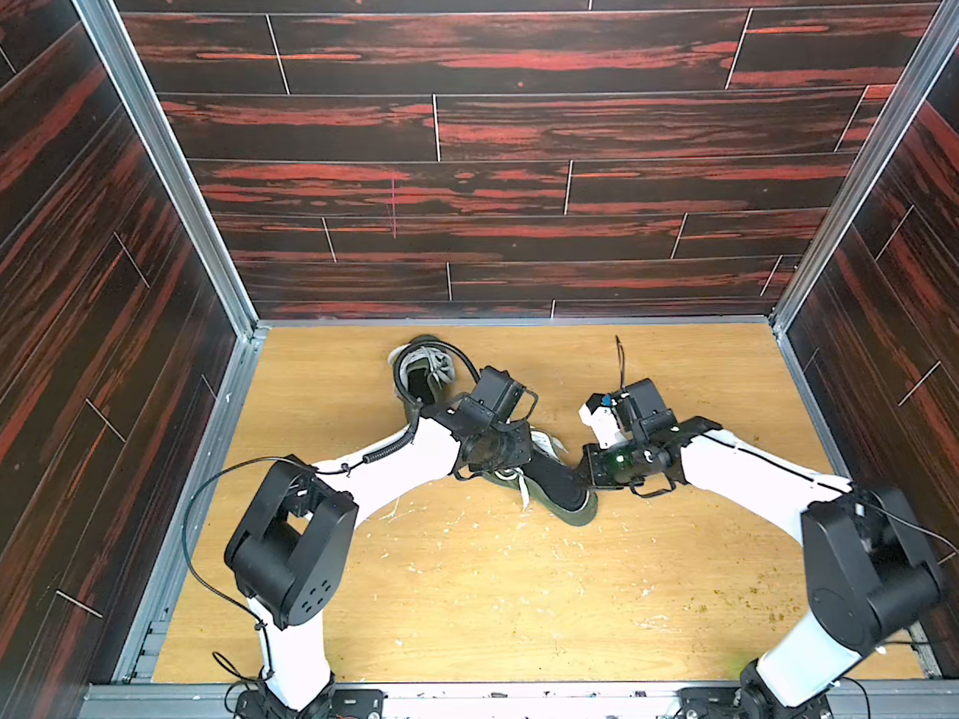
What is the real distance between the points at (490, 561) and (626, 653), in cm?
24.1
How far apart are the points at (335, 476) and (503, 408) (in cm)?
27.8
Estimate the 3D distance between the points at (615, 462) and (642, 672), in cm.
30.0
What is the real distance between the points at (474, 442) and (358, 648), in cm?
39.5
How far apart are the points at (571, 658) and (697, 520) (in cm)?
31.8
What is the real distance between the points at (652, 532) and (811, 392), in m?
0.524
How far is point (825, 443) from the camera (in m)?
1.083
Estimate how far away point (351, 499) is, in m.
0.503
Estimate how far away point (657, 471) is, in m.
0.685
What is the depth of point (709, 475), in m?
0.620
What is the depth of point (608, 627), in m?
0.837
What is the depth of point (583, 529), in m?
0.921
